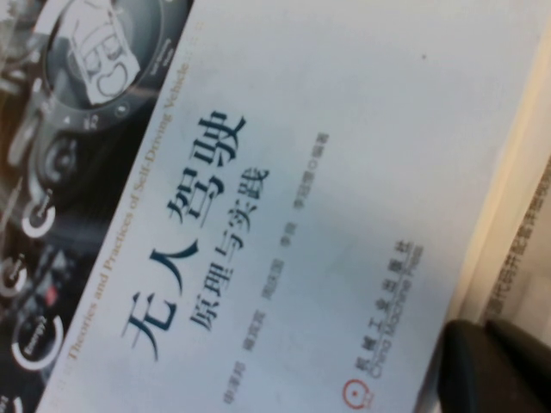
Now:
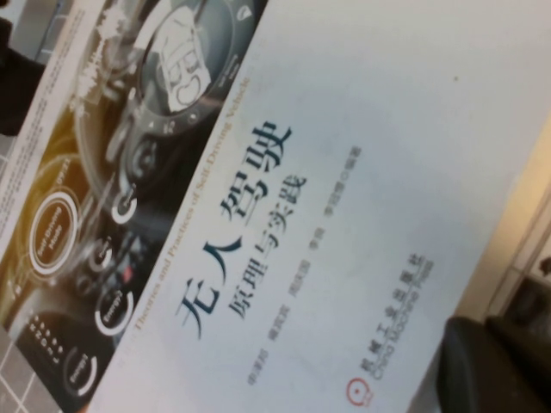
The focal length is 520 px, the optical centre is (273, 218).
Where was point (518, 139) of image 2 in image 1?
[293, 97]
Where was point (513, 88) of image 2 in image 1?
[287, 55]
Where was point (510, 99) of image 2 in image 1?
[286, 64]
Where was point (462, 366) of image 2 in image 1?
on the gripper
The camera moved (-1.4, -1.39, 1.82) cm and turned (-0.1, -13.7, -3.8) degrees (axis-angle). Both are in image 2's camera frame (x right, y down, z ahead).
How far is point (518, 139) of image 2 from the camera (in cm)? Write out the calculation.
Same point in image 1: (293, 97)
Lens distortion: small
Without the rotation = (293, 97) rotated by (0.1, 13.7, 3.8) degrees = (430, 97)
Parallax in x = 430 − 518 = -88 px
Pixels from centre = 430 − 273 = 157 px
Depth = (focal length × move right − pixels from centre × move ahead) ÷ parallax = (520 × (-1.4) − 157 × 1.82) ÷ (-88) = (-728 − 285.74) ÷ (-88) = -1013.74 ÷ (-88) = 11.5 cm
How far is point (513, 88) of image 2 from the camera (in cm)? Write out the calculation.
Same point in image 1: (287, 55)
Lens distortion: small
Without the rotation = (287, 55) rotated by (0.1, 13.7, 3.8) degrees = (426, 53)
Parallax in x = 426 − 513 = -87 px
Pixels from centre = 426 − 273 = 153 px
Depth = (focal length × move right − pixels from centre × move ahead) ÷ parallax = (520 × (-1.4) − 153 × 1.82) ÷ (-87) = (-728 − 278.46) ÷ (-87) = -1006.46 ÷ (-87) = 11.6 cm
